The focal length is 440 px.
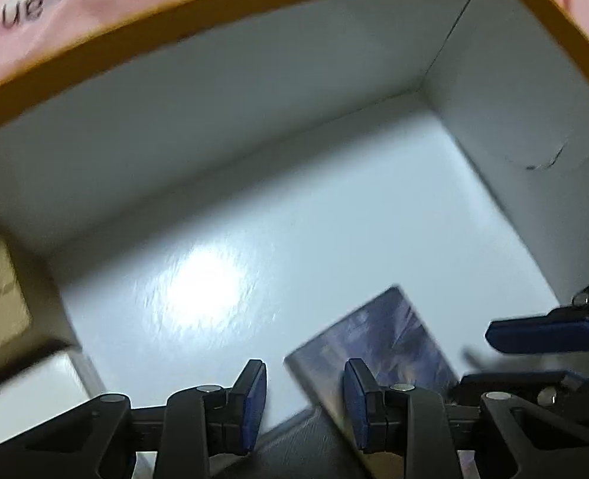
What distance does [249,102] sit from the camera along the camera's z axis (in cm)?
18.3

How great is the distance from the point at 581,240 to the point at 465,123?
0.303 ft

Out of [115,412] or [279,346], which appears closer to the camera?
[115,412]

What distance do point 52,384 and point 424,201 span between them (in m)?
0.198

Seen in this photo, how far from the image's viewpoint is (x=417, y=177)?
23.3cm

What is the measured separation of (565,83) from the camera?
16.1 centimetres

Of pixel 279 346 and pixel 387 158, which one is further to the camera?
pixel 387 158

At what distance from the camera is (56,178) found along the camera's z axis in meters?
0.148

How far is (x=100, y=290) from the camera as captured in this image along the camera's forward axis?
0.615ft

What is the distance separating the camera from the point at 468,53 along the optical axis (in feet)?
0.668

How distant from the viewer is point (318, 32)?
0.536ft

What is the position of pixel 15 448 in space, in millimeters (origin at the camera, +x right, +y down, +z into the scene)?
(-50, 36, 60)

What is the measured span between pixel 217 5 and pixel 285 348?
0.460ft

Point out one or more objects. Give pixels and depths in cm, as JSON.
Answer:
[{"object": "flat box", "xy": [381, 336], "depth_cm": 17.8}, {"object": "white box", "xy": [32, 389], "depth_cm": 14.4}]

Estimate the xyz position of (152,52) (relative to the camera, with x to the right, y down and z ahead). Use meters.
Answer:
(-0.046, -0.060, 0.128)

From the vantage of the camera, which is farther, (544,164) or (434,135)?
(434,135)

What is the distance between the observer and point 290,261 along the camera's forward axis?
206 millimetres

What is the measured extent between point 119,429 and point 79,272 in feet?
0.427
